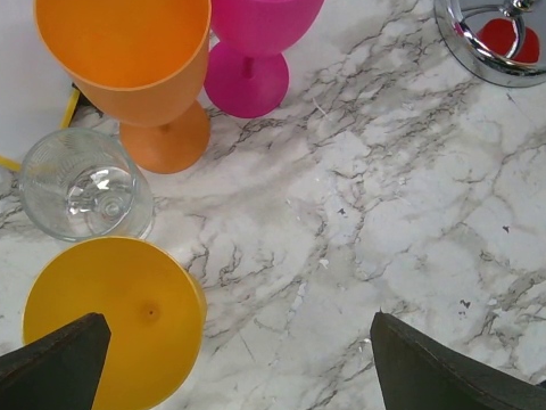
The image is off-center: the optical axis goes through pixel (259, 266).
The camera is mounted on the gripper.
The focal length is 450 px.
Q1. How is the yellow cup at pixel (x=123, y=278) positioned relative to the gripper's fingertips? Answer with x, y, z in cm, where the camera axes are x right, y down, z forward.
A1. (-6.7, -1.2, 9.4)

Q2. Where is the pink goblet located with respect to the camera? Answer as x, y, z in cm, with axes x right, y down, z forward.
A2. (-0.1, -13.4, 24.3)

